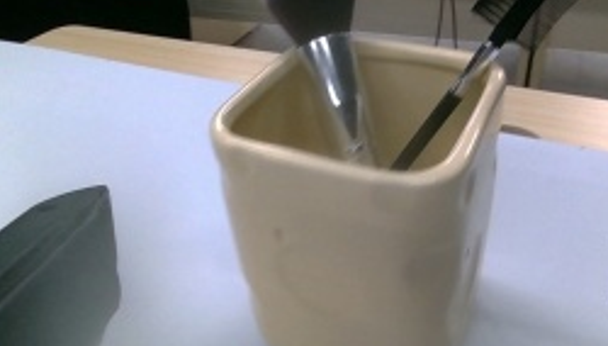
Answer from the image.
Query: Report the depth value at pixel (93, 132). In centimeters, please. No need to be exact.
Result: 39 cm
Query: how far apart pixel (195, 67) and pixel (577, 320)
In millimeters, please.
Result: 400 mm
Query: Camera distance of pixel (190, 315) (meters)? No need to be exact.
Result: 0.24 m
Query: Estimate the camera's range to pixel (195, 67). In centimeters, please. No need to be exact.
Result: 51 cm
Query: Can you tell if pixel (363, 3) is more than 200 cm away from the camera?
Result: no
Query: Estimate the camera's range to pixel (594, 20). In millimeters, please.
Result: 1278 mm
